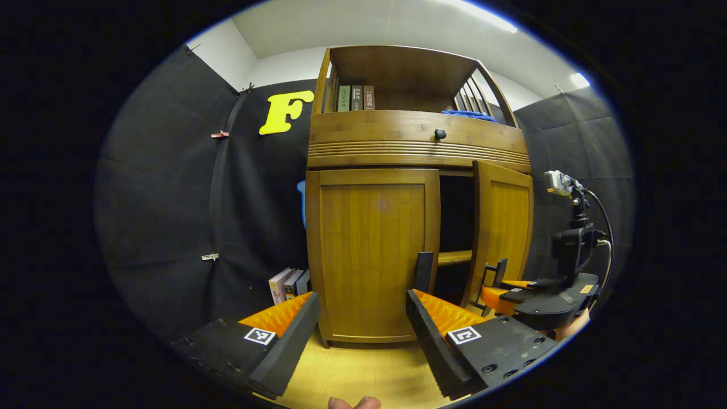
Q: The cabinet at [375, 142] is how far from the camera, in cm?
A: The camera is 35.6 cm from the cabinet at [375, 142].
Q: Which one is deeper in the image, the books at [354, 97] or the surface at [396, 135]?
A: That's the books at [354, 97].
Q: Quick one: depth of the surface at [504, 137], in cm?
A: The depth is 31.6 cm.
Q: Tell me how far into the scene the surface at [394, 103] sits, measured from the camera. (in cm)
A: I'd say 71.5 cm.
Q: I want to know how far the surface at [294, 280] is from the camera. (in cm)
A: Roughly 51.4 cm.
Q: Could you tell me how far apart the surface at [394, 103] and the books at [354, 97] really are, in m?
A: About 0.239 m.
